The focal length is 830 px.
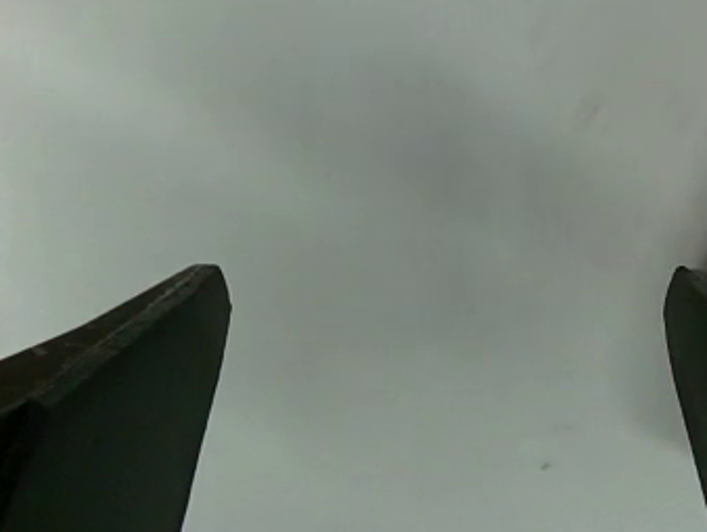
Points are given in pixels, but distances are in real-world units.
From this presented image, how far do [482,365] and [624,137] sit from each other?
3.86 inches

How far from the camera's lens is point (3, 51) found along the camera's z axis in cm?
23.1

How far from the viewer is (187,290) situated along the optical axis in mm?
134

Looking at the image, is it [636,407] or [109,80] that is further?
[636,407]

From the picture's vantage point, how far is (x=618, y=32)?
0.271m

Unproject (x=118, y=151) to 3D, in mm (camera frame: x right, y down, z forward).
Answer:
(-69, -34, 248)

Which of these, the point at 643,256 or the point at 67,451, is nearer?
the point at 67,451

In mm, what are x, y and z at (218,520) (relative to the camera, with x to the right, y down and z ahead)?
(-45, 86, 300)

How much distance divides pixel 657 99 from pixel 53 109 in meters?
0.200

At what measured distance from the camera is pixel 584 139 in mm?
283

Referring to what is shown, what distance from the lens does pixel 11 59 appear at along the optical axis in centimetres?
23.2

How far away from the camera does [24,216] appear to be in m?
0.249

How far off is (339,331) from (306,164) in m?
0.060

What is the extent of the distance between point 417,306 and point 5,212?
13.3 centimetres

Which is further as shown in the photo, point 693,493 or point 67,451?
point 693,493

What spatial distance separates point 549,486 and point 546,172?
130 mm

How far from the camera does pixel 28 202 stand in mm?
247

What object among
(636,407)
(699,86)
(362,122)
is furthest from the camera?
(636,407)

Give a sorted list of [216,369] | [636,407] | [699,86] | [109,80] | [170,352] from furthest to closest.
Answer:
[636,407] → [699,86] → [109,80] → [216,369] → [170,352]

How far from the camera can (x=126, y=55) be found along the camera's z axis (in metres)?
0.239

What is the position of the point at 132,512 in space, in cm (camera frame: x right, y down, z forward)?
(-2.8, 3.1, 11.4)

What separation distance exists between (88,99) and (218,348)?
0.121m

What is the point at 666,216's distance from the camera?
11.90 inches
